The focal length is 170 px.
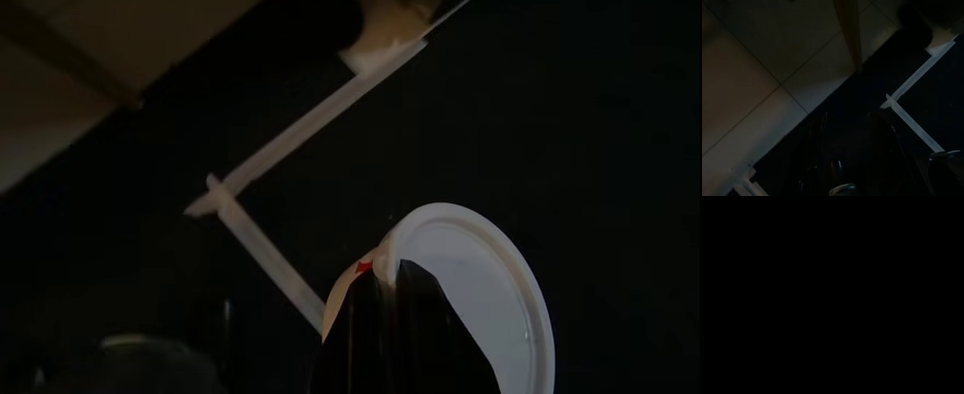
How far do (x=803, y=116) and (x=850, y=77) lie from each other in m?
0.27

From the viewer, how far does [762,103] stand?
2.399 ft

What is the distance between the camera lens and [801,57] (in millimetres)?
760

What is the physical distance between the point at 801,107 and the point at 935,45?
66.3 cm

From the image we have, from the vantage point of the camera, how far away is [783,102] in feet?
2.40

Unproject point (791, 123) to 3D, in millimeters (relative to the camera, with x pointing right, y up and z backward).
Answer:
(-186, -115, -715)

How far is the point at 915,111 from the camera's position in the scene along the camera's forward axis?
716mm

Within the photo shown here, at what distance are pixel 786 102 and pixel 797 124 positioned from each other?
0.347 ft

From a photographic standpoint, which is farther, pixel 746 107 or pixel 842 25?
pixel 746 107

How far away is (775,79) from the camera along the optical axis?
74.8 centimetres

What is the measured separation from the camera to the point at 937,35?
0.77 metres

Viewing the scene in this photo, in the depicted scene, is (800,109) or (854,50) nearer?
(854,50)

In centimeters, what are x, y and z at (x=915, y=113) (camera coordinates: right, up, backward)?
(34.5, -7.0, -71.5)

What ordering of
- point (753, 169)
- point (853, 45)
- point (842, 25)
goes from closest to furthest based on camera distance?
point (842, 25)
point (853, 45)
point (753, 169)

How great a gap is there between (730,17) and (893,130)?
1.06m

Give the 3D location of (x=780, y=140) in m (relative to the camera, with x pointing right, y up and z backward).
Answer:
(-0.227, -0.185, -0.702)

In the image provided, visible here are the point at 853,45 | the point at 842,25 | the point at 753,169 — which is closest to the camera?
the point at 842,25

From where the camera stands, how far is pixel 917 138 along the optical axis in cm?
70.1

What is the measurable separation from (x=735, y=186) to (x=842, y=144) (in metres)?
0.46

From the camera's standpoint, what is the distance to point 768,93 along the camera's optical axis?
2.423 feet

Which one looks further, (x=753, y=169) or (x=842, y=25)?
(x=753, y=169)

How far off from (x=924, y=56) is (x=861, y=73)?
29.6 cm

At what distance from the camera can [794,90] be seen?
2.424 ft
